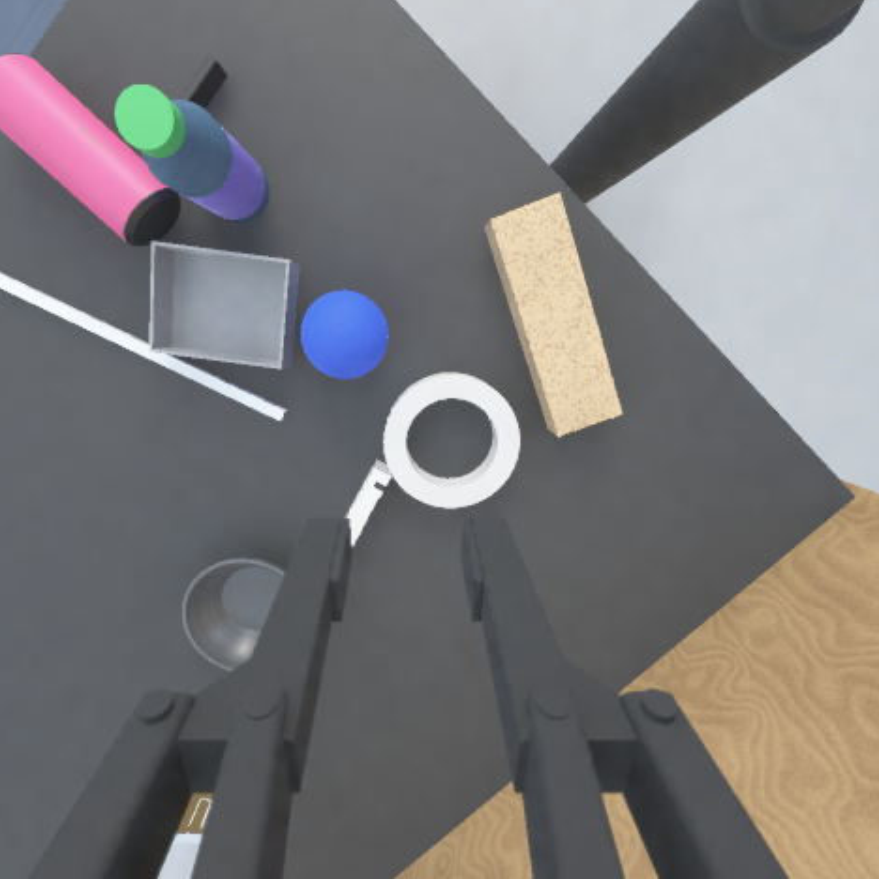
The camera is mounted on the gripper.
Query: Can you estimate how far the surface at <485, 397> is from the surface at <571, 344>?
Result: 8 cm
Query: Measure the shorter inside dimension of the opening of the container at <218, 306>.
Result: 8 cm
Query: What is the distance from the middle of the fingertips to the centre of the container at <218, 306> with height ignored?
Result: 16 cm
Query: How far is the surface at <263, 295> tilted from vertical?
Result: 90 degrees
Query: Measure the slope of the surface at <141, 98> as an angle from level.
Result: 0 degrees
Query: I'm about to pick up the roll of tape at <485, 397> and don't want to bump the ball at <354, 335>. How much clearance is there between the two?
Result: 3 cm
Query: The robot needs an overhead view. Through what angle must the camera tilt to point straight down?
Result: 14 degrees
